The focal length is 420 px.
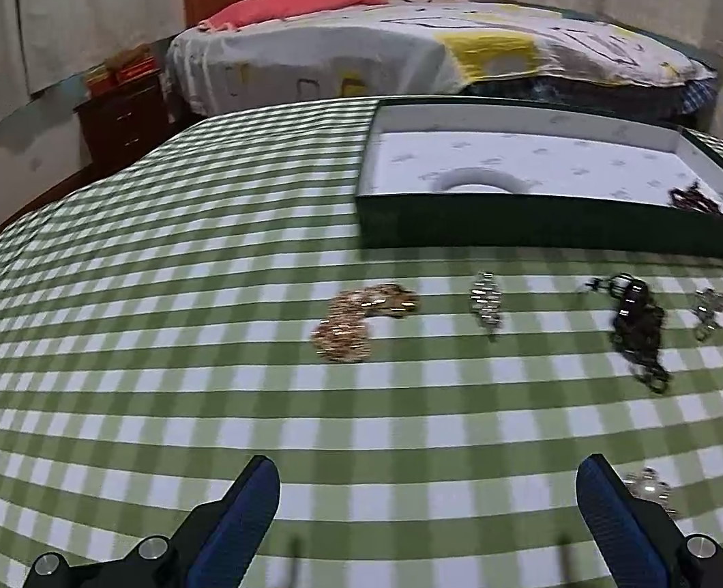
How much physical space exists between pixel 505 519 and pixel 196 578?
0.104 m

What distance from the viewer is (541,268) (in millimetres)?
219

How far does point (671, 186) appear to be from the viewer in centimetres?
29.2

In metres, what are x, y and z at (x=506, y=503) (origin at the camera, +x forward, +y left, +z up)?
(0.127, -0.049, -0.072)

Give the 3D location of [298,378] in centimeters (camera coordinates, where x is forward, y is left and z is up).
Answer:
(18.1, 2.8, -3.6)

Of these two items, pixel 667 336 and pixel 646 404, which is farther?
pixel 667 336

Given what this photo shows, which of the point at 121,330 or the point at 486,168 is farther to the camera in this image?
the point at 486,168

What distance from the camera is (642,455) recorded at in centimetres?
12.9

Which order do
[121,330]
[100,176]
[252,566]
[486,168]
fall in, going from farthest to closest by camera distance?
[100,176]
[486,168]
[121,330]
[252,566]

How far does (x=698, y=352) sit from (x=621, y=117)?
302mm

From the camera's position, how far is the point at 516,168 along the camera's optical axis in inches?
12.43

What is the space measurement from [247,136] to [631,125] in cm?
42.1

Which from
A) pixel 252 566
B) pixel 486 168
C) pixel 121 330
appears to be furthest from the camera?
pixel 486 168

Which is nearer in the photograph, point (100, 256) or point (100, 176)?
point (100, 256)

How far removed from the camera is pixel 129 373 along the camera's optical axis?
19.6 centimetres

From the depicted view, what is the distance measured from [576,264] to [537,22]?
1191 mm

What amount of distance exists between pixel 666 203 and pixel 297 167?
0.309 m

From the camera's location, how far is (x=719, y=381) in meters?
0.146

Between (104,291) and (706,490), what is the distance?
1.176 ft

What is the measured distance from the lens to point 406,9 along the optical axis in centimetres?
124.1

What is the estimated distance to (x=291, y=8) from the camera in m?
1.716

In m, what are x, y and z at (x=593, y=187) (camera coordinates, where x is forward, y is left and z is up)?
(0.290, -0.178, 0.090)

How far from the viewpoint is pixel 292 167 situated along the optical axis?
14.00 inches
